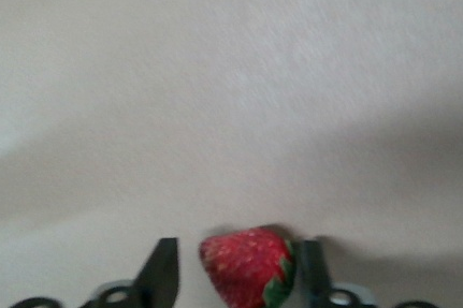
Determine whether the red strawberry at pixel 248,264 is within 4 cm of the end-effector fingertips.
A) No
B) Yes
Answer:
B) Yes
